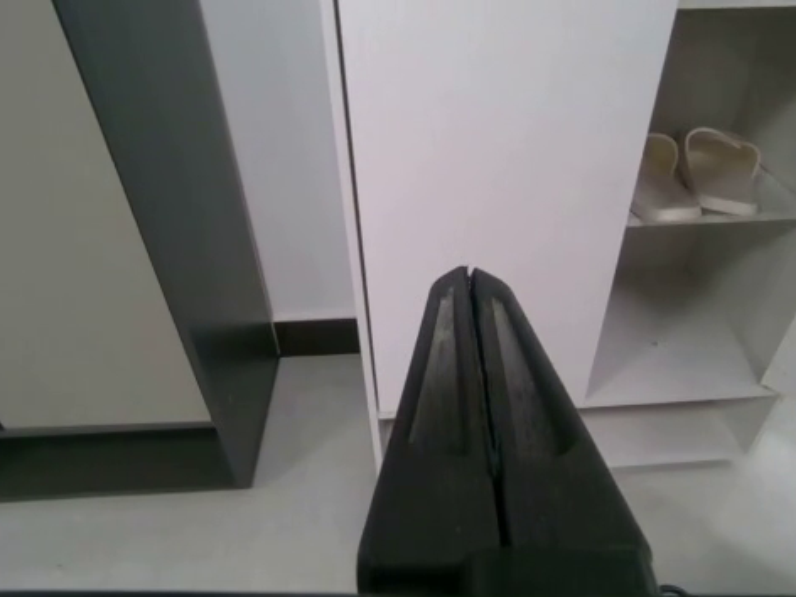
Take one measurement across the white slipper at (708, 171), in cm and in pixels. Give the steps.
Real span ≈ 8.3 cm
Endpoints: (681, 170), (755, 173)
Apparent span = √((755 - 681)² + (173 - 170)²) = 74 px
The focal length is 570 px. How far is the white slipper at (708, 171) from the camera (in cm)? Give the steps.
Depth = focal length × real span / apparent span = 570 × 8.3 / 74 = 63.9 cm
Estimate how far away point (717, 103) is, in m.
0.715
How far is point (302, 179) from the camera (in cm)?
75.7
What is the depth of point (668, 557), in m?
0.682
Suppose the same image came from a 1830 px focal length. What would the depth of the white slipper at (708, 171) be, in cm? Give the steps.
Depth = focal length × real span / apparent span = 1830 × 8.3 / 74 = 205.3 cm
